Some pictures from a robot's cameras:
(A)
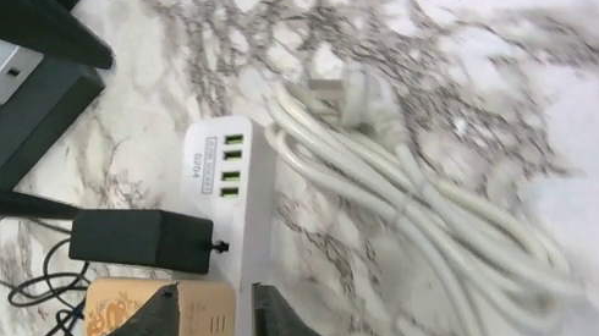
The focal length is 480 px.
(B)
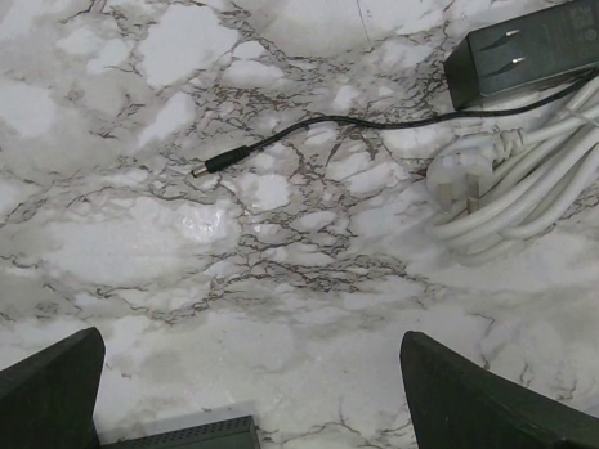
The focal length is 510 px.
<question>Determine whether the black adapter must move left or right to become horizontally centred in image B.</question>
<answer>left</answer>
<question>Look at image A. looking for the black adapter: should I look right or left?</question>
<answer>left</answer>
